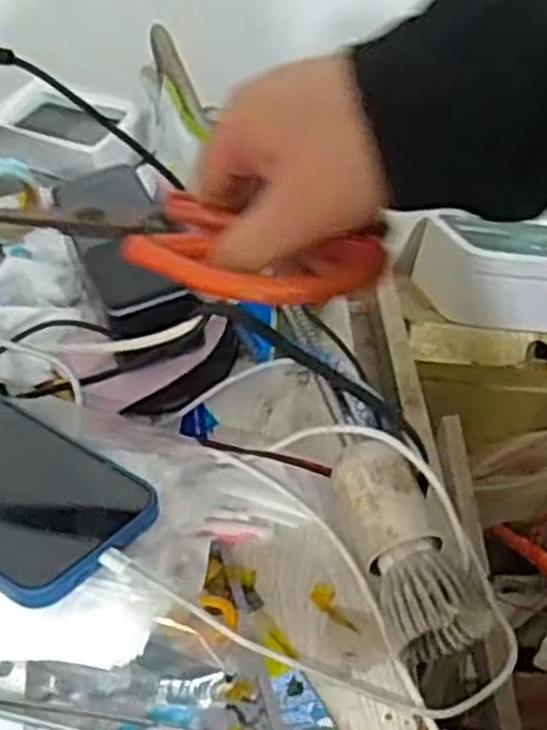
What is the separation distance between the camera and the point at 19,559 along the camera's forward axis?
484 mm

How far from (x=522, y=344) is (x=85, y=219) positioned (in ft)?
2.144

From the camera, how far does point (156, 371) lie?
0.477 m

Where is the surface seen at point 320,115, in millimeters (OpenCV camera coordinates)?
(16, -87, 314)

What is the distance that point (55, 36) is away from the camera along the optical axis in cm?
89.9

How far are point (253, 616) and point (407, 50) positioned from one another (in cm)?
24.2

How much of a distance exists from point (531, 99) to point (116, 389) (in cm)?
25.5

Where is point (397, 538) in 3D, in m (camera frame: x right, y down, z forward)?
(0.054, 0.077, 0.360)

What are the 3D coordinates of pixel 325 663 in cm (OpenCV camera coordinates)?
(2.3, 13.4, 35.8)

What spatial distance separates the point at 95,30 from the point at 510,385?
57.8cm

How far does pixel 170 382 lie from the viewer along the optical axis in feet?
1.564

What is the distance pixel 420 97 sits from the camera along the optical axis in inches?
13.60

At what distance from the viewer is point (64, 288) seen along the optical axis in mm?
508

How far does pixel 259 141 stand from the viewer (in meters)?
0.333

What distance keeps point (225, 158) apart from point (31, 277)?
19.6cm

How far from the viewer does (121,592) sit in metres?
0.345

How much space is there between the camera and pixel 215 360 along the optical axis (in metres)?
0.484
